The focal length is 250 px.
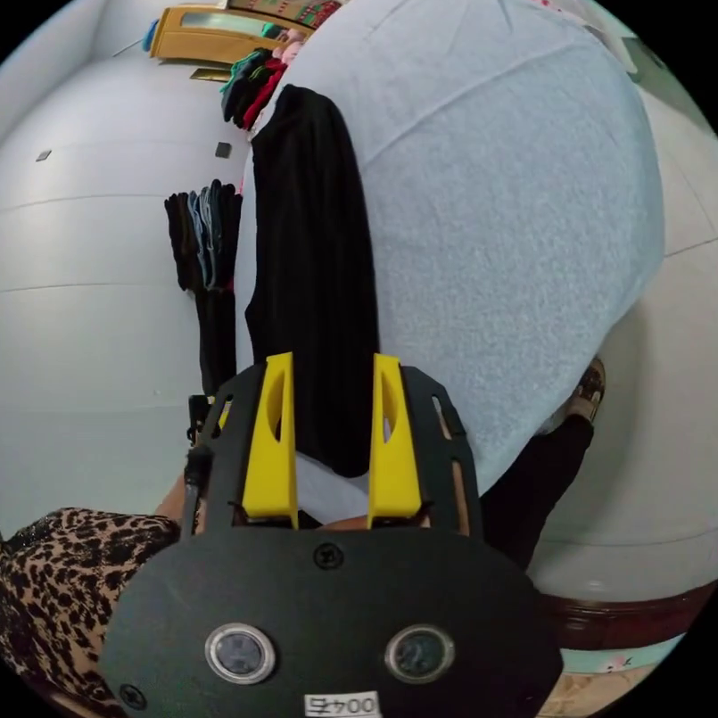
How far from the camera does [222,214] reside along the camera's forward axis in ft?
2.102

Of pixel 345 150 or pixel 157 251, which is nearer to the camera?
pixel 345 150

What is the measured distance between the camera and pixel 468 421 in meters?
0.136

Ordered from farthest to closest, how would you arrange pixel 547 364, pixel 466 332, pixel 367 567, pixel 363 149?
pixel 363 149 > pixel 466 332 > pixel 547 364 > pixel 367 567

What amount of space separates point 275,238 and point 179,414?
79.4 centimetres

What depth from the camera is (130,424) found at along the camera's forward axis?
2.078ft

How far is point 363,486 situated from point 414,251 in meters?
0.205

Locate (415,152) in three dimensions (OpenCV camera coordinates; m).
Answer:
(0.046, -0.156, 0.149)

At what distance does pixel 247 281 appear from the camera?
0.543m

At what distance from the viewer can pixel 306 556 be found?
4.2 centimetres

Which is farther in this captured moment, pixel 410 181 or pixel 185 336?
pixel 185 336

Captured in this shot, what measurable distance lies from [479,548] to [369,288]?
0.599ft

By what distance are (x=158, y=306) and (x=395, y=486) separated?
1079 millimetres

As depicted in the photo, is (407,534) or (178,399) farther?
(178,399)

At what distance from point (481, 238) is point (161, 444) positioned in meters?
1.039

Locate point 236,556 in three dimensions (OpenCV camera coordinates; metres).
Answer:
(-0.026, 0.043, 0.039)

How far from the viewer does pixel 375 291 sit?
197 millimetres

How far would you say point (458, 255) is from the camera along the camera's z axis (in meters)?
0.135

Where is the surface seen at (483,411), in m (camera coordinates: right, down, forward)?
(0.070, 0.028, 0.127)

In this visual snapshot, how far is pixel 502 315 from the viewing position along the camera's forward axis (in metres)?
0.117

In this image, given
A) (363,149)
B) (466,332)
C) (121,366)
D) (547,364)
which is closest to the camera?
(547,364)

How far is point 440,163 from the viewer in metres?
0.134
